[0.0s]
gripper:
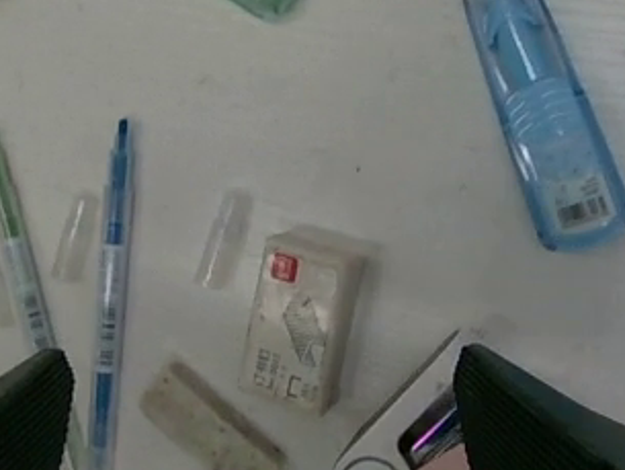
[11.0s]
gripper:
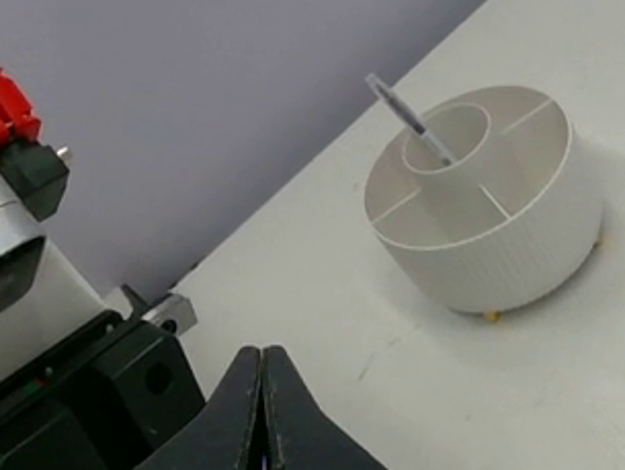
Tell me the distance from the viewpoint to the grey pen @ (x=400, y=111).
550 millimetres from the camera.
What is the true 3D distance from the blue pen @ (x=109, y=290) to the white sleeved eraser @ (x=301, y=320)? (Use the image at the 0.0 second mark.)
Roughly 79 millimetres in a straight line.
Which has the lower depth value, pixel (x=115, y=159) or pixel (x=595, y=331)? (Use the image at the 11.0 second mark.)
Pixel (x=595, y=331) is nearer.
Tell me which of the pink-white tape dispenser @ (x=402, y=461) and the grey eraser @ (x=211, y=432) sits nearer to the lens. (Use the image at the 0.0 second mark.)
It's the pink-white tape dispenser.
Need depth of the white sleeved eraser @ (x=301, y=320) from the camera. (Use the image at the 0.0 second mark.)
Its depth is about 257 millimetres.
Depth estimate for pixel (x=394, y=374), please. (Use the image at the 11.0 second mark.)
That's 586 millimetres.
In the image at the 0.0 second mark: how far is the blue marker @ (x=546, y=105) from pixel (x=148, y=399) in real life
Around 166 millimetres.
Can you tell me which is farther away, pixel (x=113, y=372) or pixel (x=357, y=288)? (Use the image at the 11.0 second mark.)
I'd go with pixel (x=357, y=288).
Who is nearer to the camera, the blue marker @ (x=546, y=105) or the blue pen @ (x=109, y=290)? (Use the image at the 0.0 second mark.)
Pretty sure it's the blue marker.
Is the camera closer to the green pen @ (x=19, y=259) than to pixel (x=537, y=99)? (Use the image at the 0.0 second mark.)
no
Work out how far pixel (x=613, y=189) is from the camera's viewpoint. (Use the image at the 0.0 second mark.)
Depth: 227 millimetres.
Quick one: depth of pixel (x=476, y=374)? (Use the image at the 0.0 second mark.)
It's 136 millimetres away.
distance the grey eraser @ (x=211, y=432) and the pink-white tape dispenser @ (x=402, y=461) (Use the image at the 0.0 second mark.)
It's about 72 millimetres.
